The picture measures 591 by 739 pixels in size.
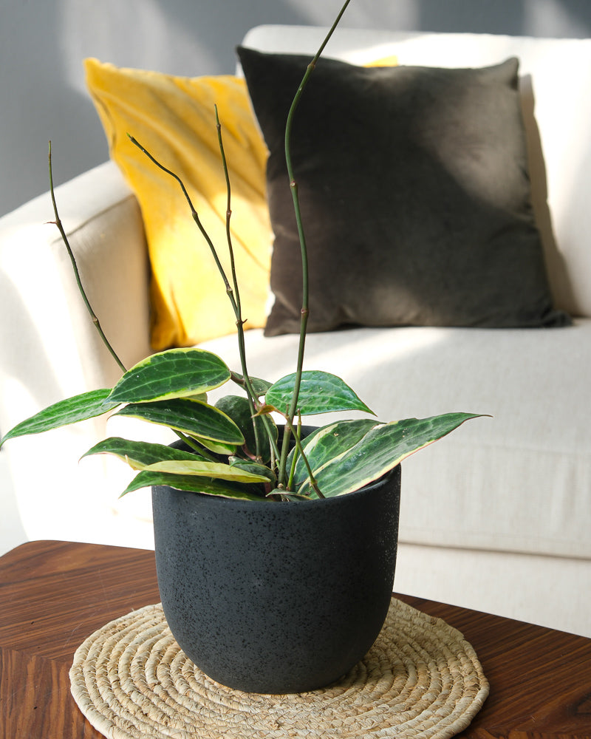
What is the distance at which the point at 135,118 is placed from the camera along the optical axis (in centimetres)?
135

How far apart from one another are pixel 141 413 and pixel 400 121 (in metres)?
1.04

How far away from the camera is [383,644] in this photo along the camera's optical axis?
53 centimetres

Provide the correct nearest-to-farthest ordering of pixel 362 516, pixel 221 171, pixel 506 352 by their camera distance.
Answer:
pixel 362 516
pixel 506 352
pixel 221 171

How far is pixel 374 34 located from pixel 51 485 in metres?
1.21

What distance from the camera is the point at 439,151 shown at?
1324 mm

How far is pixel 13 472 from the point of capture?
1.14 meters

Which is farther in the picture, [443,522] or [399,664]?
[443,522]

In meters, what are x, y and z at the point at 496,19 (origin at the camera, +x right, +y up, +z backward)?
(0.56, 0.98, -2.09)

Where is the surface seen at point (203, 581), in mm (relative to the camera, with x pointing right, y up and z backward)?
(-52, -121, -425)

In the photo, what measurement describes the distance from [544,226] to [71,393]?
0.97 metres

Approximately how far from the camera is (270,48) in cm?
165

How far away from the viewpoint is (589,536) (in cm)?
92

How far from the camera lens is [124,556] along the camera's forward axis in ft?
2.20

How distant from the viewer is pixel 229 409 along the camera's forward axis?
0.51 metres

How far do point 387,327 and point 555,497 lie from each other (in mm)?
499

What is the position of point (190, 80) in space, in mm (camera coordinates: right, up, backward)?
(-208, 569, -1471)

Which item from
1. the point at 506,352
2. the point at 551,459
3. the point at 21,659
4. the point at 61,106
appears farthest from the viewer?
the point at 61,106

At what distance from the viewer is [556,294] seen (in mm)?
1481

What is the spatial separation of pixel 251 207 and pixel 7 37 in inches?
49.6

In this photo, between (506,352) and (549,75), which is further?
(549,75)

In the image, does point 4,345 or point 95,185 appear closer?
point 4,345

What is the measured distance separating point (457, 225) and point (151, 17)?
1.37 meters
